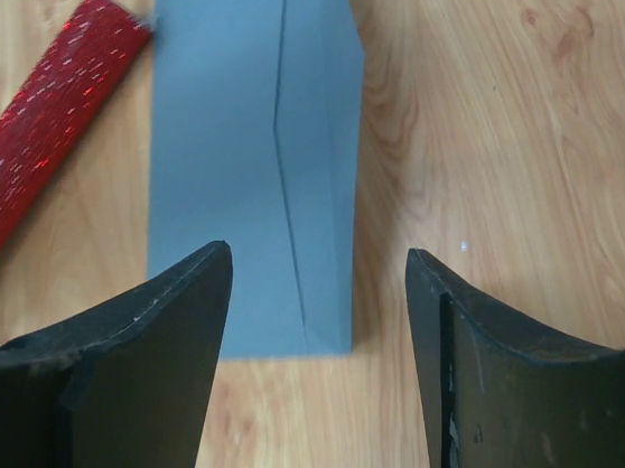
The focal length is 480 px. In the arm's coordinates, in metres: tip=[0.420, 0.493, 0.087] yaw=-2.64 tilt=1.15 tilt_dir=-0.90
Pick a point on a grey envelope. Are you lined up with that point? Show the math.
Grey envelope: at (259, 53)
Where the gripper would land if it went straight down: (376, 272)
Offset right in the picture ≈ -0.063 m
Offset up in the picture ≈ 0.119 m
Picture right, in the arm's axes = (cos(yaw), sin(yaw)) = (cos(-2.64), sin(-2.64)) = (-0.877, -0.481)
Picture up, in the arm's axes = (-sin(yaw), cos(yaw)) = (0.481, -0.877)
Move = offset right × picture right + offset up × picture up = -0.063 × (-0.877, -0.481) + 0.119 × (0.481, -0.877) = (0.112, -0.074) m
Target = tip + move = (0.420, 0.493) + (0.112, -0.074) = (0.532, 0.419) m
Length of the move = √(0.112² + (-0.074)²) = 0.134 m
Lined up (within 0.02 m)? 0.134 ≥ 0.02, so no
